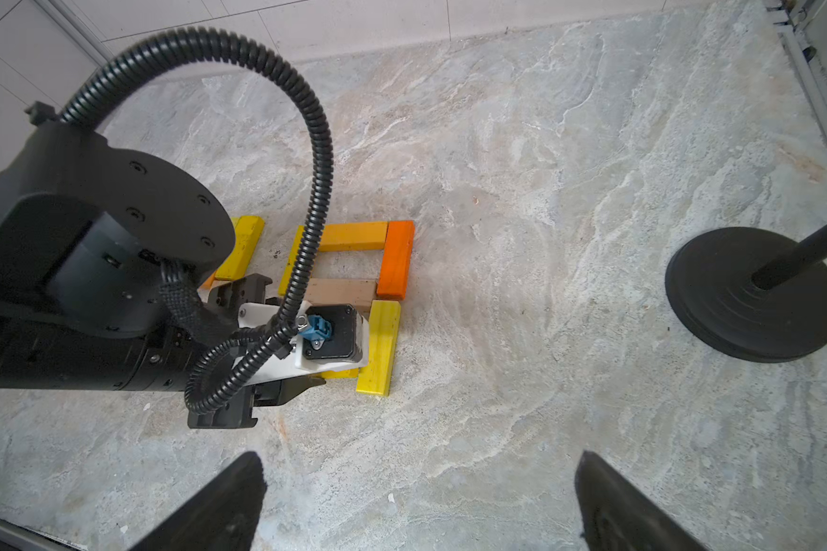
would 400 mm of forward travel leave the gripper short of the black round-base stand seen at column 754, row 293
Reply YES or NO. NO
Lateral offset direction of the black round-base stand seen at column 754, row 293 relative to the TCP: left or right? Hmm, right.
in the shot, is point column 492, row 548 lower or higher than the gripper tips Point column 492, row 548 is lower in the shot.
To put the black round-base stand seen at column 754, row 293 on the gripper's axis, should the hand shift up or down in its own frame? The gripper should go down.
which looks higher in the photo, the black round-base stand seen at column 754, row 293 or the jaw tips The black round-base stand seen at column 754, row 293 is higher in the photo.
